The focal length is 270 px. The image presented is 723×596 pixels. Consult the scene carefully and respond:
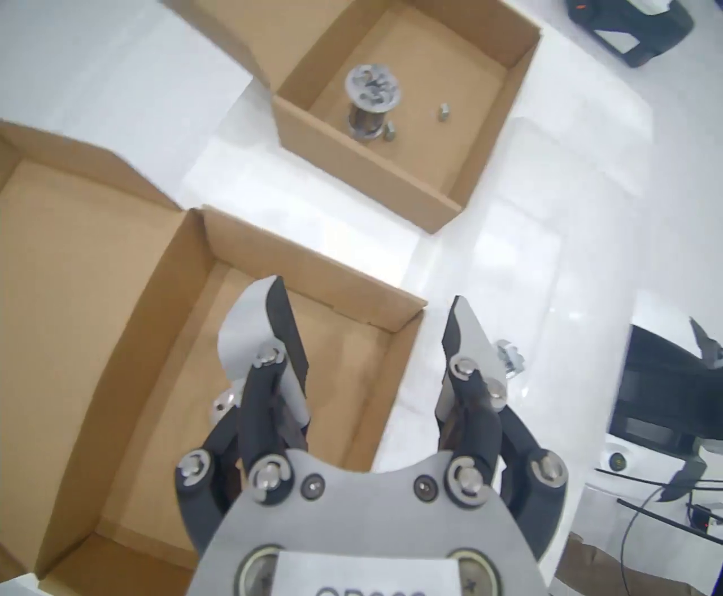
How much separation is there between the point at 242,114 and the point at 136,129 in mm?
767

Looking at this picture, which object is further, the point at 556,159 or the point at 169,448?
the point at 556,159

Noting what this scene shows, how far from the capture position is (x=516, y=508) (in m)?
0.065

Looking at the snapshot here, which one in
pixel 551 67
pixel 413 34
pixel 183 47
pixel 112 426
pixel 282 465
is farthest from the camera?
pixel 183 47

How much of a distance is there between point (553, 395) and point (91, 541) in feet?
1.678

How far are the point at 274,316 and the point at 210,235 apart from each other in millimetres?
181

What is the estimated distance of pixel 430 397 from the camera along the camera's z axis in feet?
0.999

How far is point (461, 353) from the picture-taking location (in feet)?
0.320

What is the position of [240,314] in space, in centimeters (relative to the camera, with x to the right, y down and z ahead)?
(-4.6, 0.6, 10.4)

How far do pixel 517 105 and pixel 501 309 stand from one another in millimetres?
319

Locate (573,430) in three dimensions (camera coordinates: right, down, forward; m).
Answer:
(0.282, 0.172, 0.338)

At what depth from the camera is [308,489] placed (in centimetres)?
6.1

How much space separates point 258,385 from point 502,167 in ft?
1.410

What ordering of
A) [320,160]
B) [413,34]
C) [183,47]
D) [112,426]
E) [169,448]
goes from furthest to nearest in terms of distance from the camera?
1. [183,47]
2. [413,34]
3. [320,160]
4. [169,448]
5. [112,426]

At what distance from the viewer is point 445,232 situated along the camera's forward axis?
1.112ft

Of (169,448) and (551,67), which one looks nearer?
(169,448)

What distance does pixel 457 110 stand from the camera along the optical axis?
35.9cm

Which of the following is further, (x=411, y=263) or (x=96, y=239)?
(x=411, y=263)

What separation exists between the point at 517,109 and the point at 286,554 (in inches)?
21.52

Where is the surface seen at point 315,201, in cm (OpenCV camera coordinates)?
(-4.9, -11.4, 31.1)

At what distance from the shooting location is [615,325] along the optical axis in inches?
14.73

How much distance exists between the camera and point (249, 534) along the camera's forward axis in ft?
0.176

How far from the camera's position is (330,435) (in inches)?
10.85
